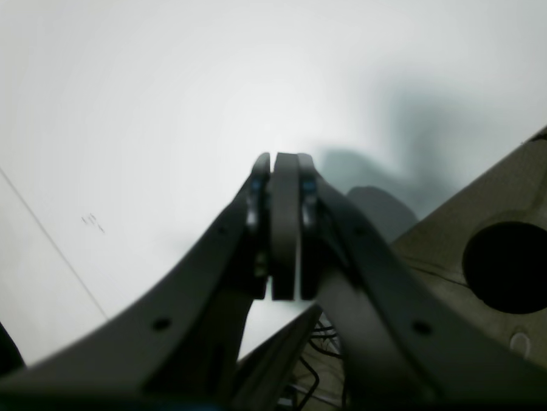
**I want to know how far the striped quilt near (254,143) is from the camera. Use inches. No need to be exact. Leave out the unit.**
not in the image

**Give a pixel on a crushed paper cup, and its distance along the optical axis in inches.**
crushed paper cup not visible

**How far is the white table near (143,79) from me, looking through this camera in inches? No need to be exact. Leave out the unit.**
8

